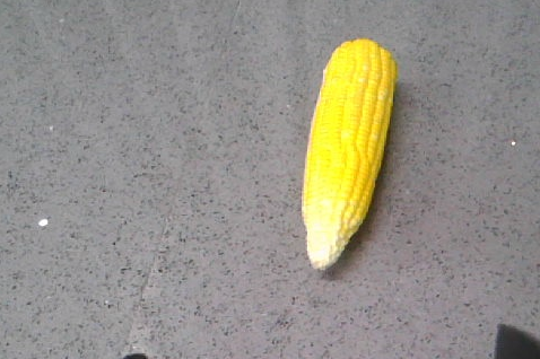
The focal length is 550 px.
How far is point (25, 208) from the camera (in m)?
0.367
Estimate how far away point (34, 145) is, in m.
0.404
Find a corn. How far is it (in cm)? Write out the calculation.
Pixel: (349, 127)
Endpoints: (309, 147), (380, 161)
Size in pixels = √((380 - 309)² + (161 - 147)²) = 72 px
Actual size ≈ 4.5 cm
Depth = focal length · actual size / size in pixels = 550 · 4.5 / 72 = 34.4 cm
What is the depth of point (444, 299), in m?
0.317
